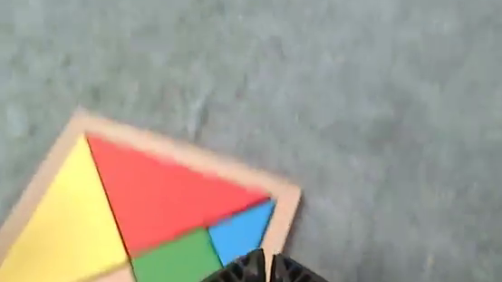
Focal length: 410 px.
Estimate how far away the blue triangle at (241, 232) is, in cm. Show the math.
Physical size: about 2.9 cm
Edges: (214, 247), (269, 217)
Apparent size = sqrt((269 - 214)^2 + (247 - 217)^2) = 63 px
Depth = focal length * physical size / apparent size = 410 * 2.9 / 63 = 18.9 cm
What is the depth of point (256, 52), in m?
0.244
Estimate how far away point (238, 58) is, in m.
0.241
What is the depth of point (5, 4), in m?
0.247
